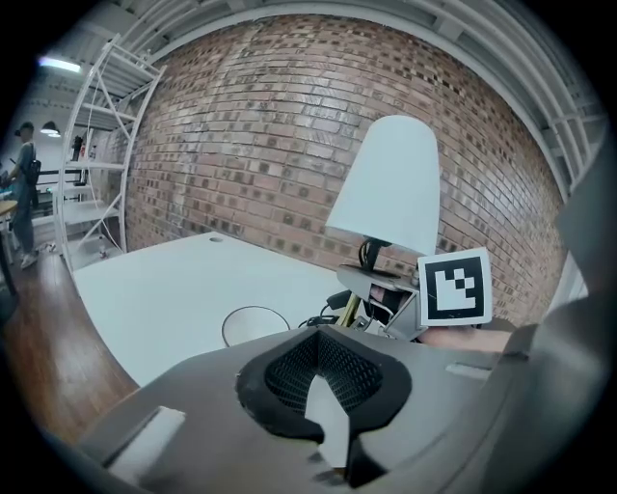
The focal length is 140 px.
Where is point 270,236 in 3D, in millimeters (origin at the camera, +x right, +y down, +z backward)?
(-189, -50, -636)

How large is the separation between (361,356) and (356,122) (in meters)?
0.738

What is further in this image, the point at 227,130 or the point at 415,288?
the point at 227,130

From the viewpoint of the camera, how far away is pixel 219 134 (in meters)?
0.543

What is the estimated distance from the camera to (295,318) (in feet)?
1.006

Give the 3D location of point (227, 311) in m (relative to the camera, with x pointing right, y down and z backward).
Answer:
(-0.174, 0.129, -0.258)

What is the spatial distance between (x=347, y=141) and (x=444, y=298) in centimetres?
63.5

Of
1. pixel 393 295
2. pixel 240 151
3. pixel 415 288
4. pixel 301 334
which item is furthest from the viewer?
pixel 240 151

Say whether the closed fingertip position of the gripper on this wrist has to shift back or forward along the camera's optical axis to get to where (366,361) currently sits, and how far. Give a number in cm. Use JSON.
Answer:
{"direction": "back", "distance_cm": 5.0}

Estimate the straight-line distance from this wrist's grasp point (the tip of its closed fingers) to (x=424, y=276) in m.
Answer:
0.097

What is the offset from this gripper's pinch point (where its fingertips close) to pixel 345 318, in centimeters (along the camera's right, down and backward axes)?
(4.6, 6.2, -11.1)

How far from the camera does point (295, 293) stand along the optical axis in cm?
39.9

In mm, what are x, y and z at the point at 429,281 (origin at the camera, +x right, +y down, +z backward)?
(104, 30, -108)

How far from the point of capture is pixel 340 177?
21.58 inches

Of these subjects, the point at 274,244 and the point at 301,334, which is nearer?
the point at 301,334

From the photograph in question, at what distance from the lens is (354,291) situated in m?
0.178

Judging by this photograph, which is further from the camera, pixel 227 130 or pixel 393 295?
pixel 227 130

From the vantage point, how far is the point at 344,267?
0.668 feet

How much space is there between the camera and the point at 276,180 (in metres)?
0.577

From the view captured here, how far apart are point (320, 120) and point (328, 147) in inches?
5.26

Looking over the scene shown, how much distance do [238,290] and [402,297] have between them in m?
0.343

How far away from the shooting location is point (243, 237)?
65.0cm

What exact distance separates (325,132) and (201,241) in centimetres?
67.0

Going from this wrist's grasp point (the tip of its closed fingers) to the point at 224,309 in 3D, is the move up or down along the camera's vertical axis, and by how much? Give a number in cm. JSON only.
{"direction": "down", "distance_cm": 7.3}

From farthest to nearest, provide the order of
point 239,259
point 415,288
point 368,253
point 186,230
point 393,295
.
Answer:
1. point 186,230
2. point 239,259
3. point 368,253
4. point 393,295
5. point 415,288

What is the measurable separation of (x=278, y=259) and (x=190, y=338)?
1.419ft

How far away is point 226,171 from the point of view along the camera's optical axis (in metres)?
0.585
